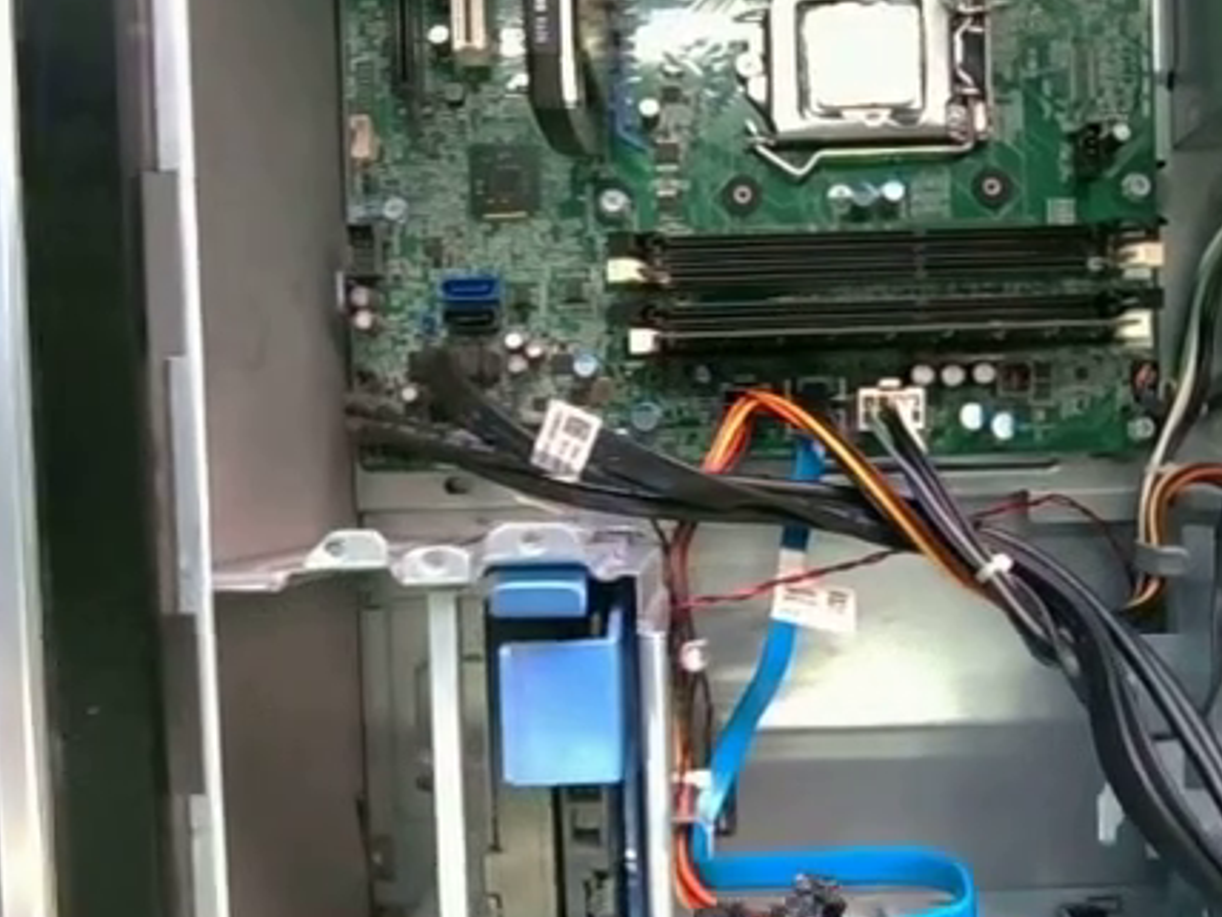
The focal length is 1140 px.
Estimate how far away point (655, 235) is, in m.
0.328
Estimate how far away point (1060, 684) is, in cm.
36.3
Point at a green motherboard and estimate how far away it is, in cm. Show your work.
Pixel: (735, 98)
Edges: (349, 135), (1154, 135)
Apparent size = 1154 − 349 = 805 px
Actual size ≈ 24.1 cm
Depth = focal length × actual size / apparent size = 1140 × 24.1 / 805 = 34.1 cm
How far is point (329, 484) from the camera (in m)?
0.326
